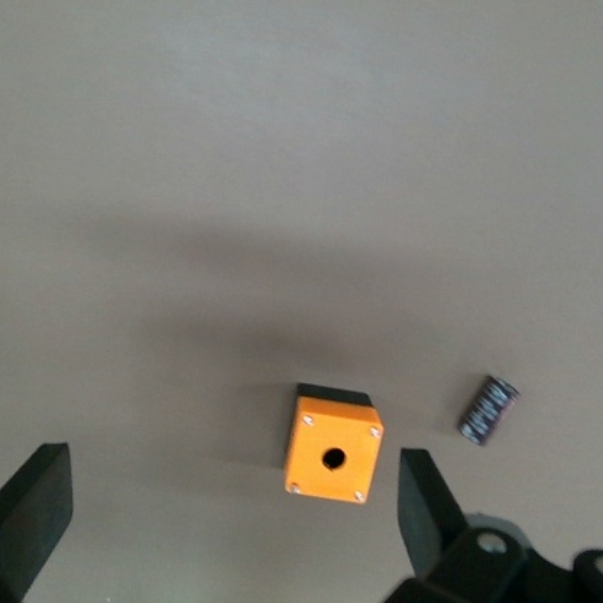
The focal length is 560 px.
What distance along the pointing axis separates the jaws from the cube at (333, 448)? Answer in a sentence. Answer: I'd say 318 mm.
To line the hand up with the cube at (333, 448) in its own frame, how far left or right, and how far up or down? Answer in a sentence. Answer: The gripper should go 64 mm right and 148 mm down.
